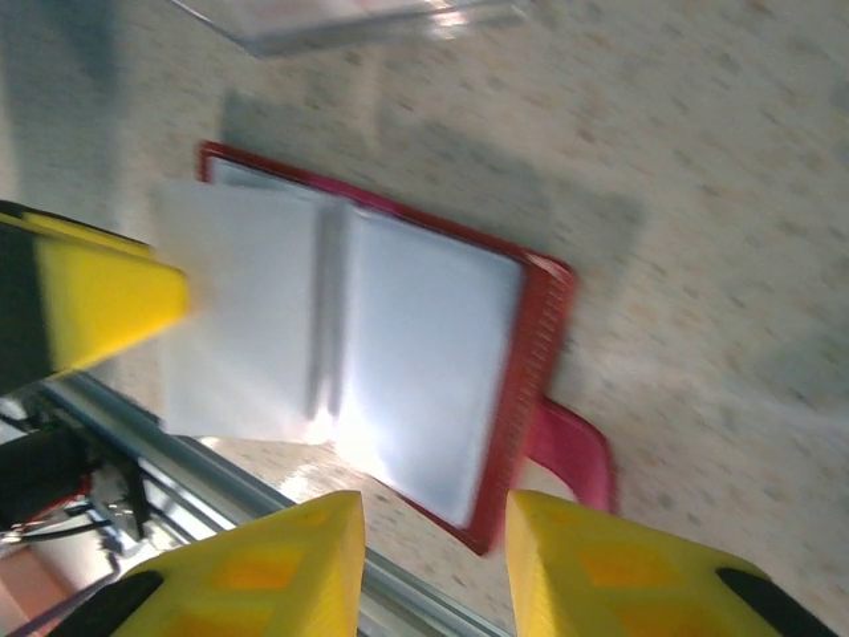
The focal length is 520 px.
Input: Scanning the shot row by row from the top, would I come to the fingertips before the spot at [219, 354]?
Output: No.
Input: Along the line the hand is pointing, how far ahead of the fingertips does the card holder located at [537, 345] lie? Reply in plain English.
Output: Projected onto the approach axis, the distance from the fingertips to the card holder located at [537, 345] comes to 5.5 cm.
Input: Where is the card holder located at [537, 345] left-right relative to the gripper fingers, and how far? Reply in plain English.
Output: With respect to the gripper tips, the lateral displacement of the card holder located at [537, 345] is 2.8 cm right.
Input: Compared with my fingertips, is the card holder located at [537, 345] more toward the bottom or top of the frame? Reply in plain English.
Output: The card holder located at [537, 345] is closer to the top edge than the fingertips.
